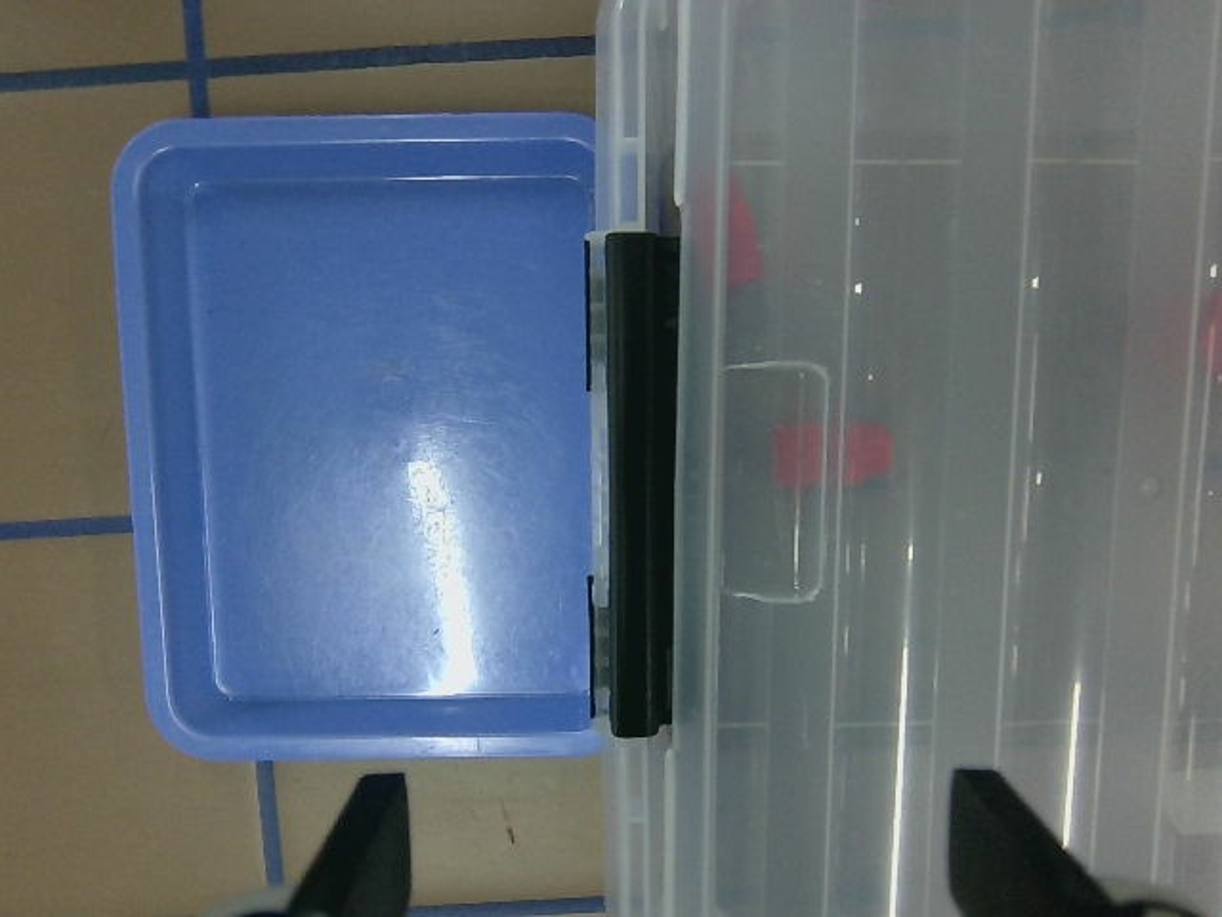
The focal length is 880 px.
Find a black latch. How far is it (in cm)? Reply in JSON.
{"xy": [642, 258], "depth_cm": 30.4}
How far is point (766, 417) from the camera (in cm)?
32.3
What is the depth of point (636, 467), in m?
0.311
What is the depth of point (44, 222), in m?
0.472
